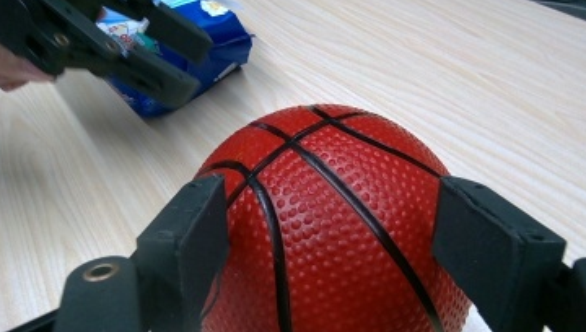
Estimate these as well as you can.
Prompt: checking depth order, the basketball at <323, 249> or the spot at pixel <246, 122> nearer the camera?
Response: The closer one is the basketball at <323, 249>.

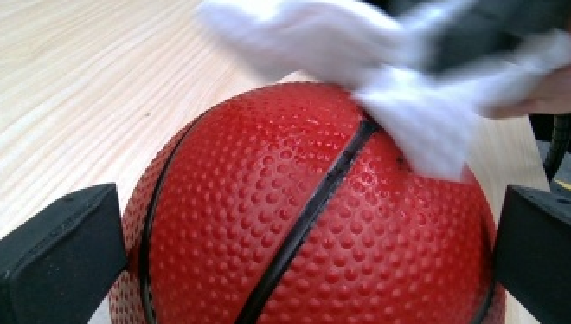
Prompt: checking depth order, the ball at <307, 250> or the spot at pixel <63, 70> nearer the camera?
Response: The closer one is the ball at <307, 250>.

